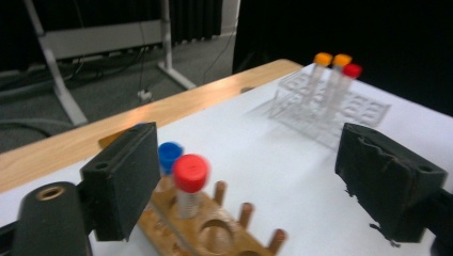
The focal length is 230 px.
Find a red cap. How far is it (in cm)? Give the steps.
Pixel: (190, 165)
Edges: (191, 154), (191, 192)
Span in pixels = 192 - 154 = 38 px
Physical span ≈ 2.2 cm
Distance from the camera = focal length · physical span / span in pixels = 230 · 2.2 / 38 = 13.3 cm
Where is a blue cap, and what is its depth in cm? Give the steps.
Pixel: (170, 149)
Edges: (170, 142), (170, 173)
Span in pixels = 173 - 142 = 31 px
Physical span ≈ 2.2 cm
Distance from the camera = focal length · physical span / span in pixels = 230 · 2.2 / 31 = 16.3 cm
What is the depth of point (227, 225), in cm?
15.9
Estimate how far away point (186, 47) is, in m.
2.350
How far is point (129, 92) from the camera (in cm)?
159.6
